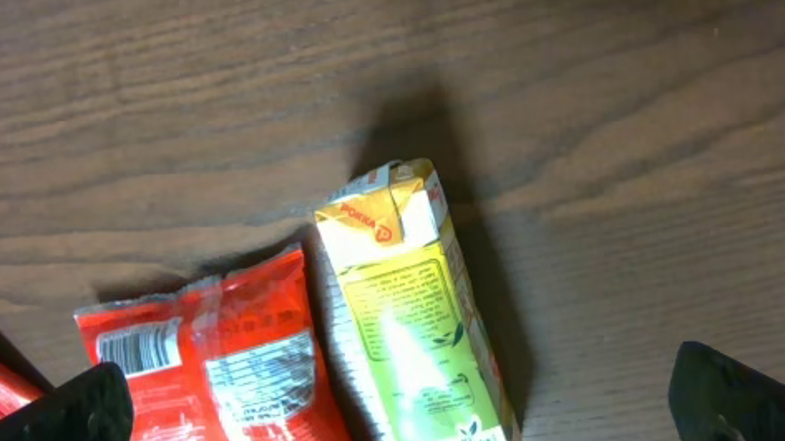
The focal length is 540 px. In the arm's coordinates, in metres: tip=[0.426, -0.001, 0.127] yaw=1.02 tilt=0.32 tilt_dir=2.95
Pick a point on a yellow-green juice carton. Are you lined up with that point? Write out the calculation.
Yellow-green juice carton: pixel (385, 229)
Spot straight below the gripper: (416, 282)
Error right in the picture ≈ -0.010 m
Error up in the picture ≈ 0.017 m
Picture right, in the arm's axes = (cos(yaw), sin(yaw)) = (cos(1.02), sin(1.02)) = (0.523, 0.852)
Picture up, in the arm's axes = (-sin(yaw), cos(yaw)) = (-0.852, 0.523)
Move = error right × picture right + error up × picture up = -0.010 × (0.523, 0.852) + 0.017 × (-0.852, 0.523) = (-0.020, 0.000) m
Goal = tip + move = (0.426, -0.001) + (-0.020, 0.000) = (0.406, -0.001) m
Length of the move = √((-0.020)² + 0.000²) = 0.02000 m
Lined up (within 0.02 m)? 0.02000 ≥ 0.02, so no
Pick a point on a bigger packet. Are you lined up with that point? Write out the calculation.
Bigger packet: pixel (238, 440)
Spot straight below the gripper: (416, 282)
Error right in the picture ≈ -0.073 m
Error up in the picture ≈ -0.076 m
Picture right, in the arm's axes = (cos(yaw), sin(yaw)) = (cos(1.02), sin(1.02)) = (0.523, 0.852)
Picture up, in the arm's axes = (-sin(yaw), cos(yaw)) = (-0.852, 0.523)
Move = error right × picture right + error up × picture up = -0.073 × (0.523, 0.852) + (-0.076) × (-0.852, 0.523) = (0.027, -0.102) m
Goal = tip + move = (0.426, -0.001) + (0.027, -0.102) = (0.453, -0.103) m
Length of the move = √(0.027² + (-0.102)²) = 0.106 m
Lined up (within 0.02 m)? 0.106 ≥ 0.02, so no
